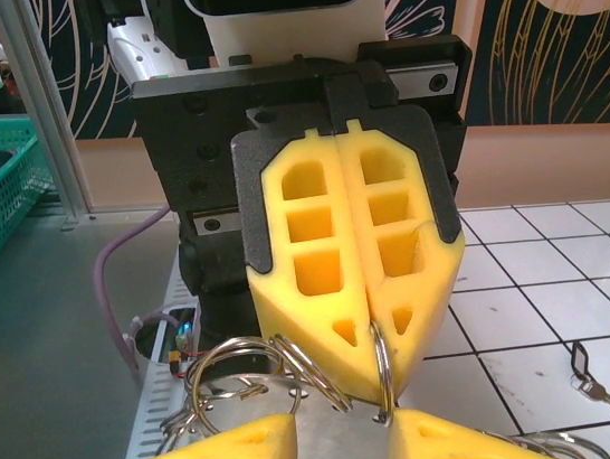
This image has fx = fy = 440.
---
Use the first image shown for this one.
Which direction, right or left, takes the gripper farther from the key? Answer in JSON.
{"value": "left"}
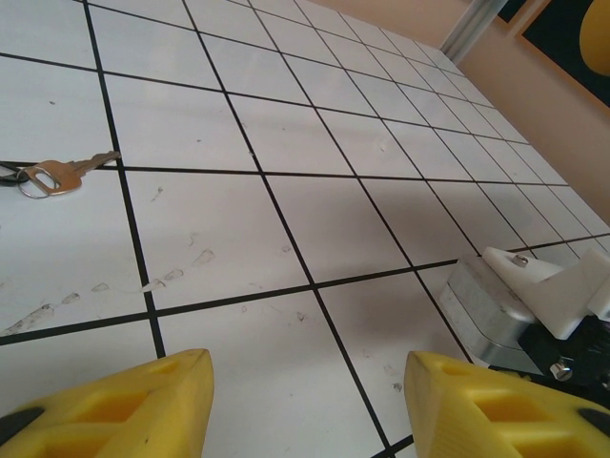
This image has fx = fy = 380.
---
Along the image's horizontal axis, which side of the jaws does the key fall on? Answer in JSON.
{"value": "left"}
